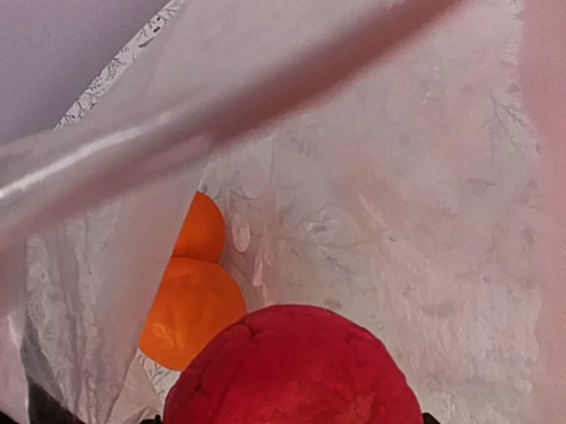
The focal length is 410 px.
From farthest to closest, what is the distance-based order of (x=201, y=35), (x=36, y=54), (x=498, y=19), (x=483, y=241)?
(x=36, y=54) → (x=201, y=35) → (x=498, y=19) → (x=483, y=241)

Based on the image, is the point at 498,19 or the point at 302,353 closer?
the point at 302,353

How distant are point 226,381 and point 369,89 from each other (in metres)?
0.320

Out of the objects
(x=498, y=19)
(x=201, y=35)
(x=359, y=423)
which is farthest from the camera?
(x=201, y=35)

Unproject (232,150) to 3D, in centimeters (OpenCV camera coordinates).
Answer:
(-4.7, -5.7, 37.5)

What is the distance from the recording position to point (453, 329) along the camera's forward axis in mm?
251

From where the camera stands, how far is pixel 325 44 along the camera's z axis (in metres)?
0.364

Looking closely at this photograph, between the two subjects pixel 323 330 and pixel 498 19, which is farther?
pixel 498 19

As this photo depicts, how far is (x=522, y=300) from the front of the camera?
23.9 cm

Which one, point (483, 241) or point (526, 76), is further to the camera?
point (526, 76)

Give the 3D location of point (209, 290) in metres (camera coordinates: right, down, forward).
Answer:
(-0.045, 0.048, 0.243)

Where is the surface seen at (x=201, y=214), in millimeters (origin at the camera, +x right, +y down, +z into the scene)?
(-58, 2, 286)

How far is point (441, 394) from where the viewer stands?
0.237 metres

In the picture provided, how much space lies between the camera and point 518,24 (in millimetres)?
312

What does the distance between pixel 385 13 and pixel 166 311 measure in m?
0.332

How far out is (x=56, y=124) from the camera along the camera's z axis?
1.844ft

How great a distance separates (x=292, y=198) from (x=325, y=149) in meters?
0.050

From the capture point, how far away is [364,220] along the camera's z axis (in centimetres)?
30.4

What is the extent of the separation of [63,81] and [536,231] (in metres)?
0.621

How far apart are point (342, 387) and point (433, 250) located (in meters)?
0.231

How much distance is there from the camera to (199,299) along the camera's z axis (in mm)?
238

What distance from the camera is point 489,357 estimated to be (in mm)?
234

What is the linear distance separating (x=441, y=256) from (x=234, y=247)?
0.545ft
